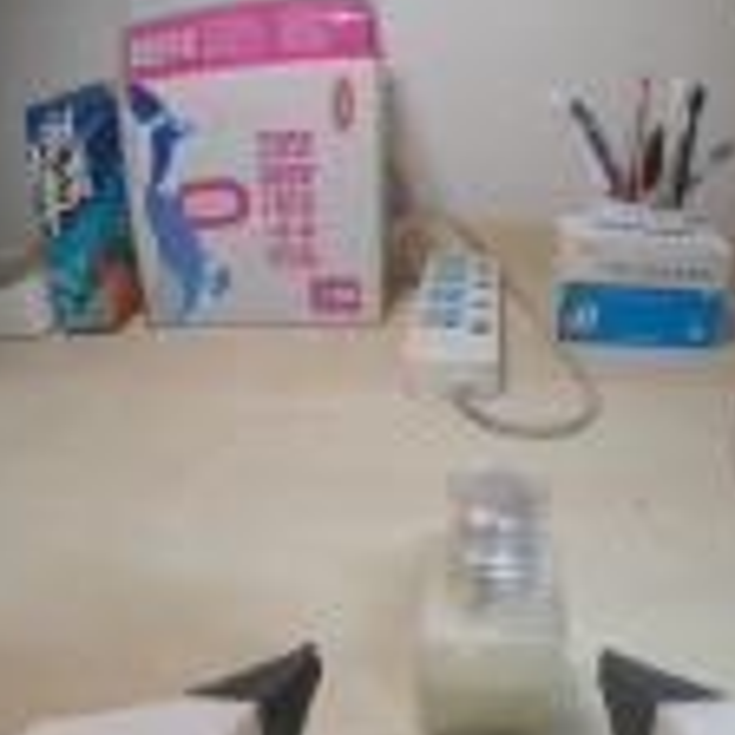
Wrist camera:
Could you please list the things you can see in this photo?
There is a glass bottle, a power strip with a cord, a large white and pink box, a blue carton, a blue and white box, and some pens on a pale wooden table, with two gripper fingers at the bottom edge.

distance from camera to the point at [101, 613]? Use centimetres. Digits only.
24.5

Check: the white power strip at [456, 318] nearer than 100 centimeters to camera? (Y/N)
Y.

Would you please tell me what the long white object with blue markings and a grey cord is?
A power strip

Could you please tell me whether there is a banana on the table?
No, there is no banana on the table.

